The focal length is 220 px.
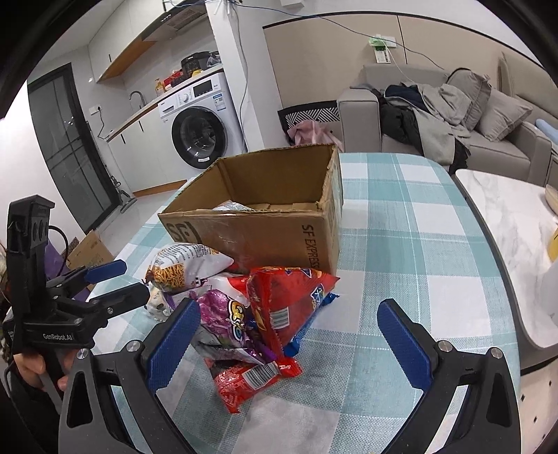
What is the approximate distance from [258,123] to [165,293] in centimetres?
130.3

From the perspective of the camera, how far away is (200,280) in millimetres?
192

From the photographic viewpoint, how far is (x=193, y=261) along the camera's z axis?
0.189 metres

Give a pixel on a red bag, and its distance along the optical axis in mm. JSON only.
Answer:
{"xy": [286, 304], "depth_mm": 139}

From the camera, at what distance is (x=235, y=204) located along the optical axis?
0.283 metres

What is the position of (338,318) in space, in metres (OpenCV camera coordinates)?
(0.048, 0.074, 0.193)

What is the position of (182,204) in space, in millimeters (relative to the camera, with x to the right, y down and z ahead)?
(-141, -47, 255)

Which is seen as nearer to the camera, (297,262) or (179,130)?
(297,262)

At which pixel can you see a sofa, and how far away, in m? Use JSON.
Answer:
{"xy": [360, 120], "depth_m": 0.809}

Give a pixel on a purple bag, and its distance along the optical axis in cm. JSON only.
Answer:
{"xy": [223, 314], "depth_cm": 15.3}

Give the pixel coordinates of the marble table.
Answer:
(506,210)

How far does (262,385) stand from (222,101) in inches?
55.36

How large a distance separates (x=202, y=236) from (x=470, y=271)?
1.021 feet

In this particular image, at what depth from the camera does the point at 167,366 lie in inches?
2.52

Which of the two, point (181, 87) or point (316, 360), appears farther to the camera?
point (181, 87)

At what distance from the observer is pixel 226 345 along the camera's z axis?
14.3 centimetres

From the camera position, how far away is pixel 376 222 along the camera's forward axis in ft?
0.914

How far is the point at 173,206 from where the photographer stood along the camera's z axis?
0.787ft

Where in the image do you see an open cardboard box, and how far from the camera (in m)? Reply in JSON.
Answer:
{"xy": [265, 227], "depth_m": 0.173}

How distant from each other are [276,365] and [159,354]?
11.2 centimetres

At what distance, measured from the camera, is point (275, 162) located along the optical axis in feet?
0.965

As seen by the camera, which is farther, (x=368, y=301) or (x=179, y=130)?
(x=179, y=130)

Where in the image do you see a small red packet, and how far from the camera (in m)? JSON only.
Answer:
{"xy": [251, 379], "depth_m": 0.142}
